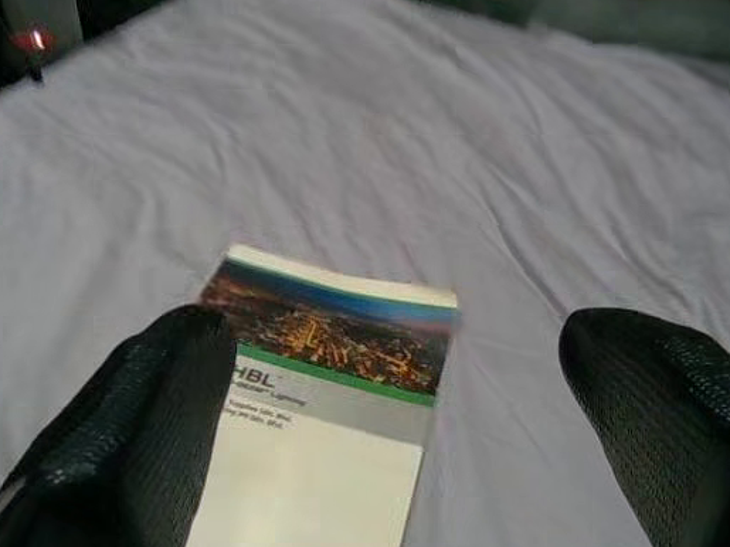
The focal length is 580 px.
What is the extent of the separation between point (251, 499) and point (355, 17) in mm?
728

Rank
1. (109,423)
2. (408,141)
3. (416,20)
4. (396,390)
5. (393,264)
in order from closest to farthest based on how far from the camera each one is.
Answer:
(109,423) < (396,390) < (393,264) < (408,141) < (416,20)

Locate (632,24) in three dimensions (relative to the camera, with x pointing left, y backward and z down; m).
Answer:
(-0.400, -0.851, -0.370)

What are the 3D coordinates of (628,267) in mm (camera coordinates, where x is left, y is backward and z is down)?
(-235, -503, -5)

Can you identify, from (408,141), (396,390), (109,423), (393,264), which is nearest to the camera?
(109,423)

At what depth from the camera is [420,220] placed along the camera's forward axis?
1.750 ft

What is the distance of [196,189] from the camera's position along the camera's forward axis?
541 millimetres

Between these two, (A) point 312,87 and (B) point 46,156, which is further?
(A) point 312,87

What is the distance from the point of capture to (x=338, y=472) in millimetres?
346

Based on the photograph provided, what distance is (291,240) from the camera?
499mm

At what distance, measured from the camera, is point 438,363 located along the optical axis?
1.347ft

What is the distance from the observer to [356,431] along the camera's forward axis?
0.367 metres

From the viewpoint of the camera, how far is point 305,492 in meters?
0.336

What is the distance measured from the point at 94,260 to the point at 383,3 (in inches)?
24.30

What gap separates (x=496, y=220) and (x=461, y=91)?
251mm

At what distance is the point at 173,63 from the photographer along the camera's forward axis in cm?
73.4

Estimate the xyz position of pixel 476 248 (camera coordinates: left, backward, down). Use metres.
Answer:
(-0.100, -0.509, -0.022)

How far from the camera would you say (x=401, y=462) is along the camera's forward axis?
1.157 feet

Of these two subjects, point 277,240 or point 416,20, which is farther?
point 416,20

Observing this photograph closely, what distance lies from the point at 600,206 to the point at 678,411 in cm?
54.3

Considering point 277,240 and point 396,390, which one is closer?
point 396,390

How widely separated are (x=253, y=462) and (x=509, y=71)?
0.623 metres

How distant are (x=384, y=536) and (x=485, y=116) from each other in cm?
50.6
